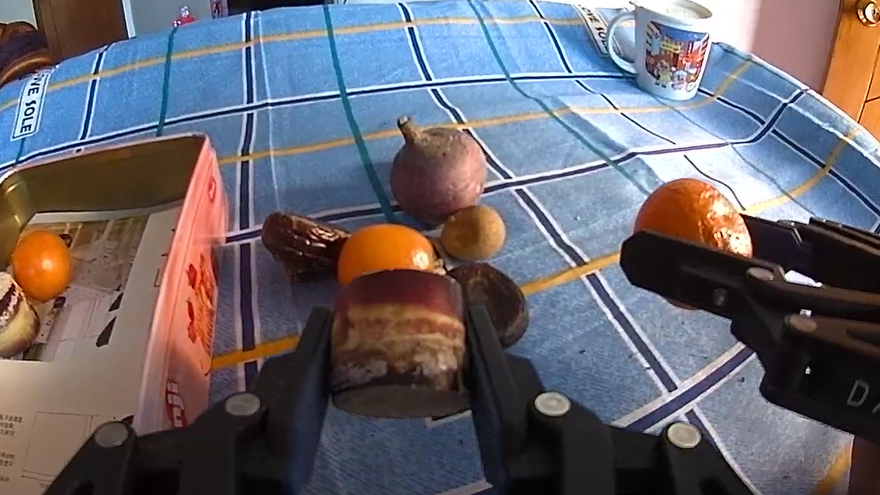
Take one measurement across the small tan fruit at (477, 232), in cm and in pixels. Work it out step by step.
Physical size ≈ 2.9 cm
Opposite edges: (441, 232), (505, 232)
Apparent size = 505 - 441 = 64 px
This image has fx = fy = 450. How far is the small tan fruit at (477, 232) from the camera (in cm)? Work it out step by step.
Depth = focal length × physical size / apparent size = 450 × 2.9 / 64 = 20.4 cm
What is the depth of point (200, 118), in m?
0.33
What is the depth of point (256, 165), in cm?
27.6
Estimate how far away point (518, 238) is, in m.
0.22
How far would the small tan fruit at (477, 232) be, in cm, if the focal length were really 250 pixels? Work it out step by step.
Depth = focal length × physical size / apparent size = 250 × 2.9 / 64 = 11.3 cm
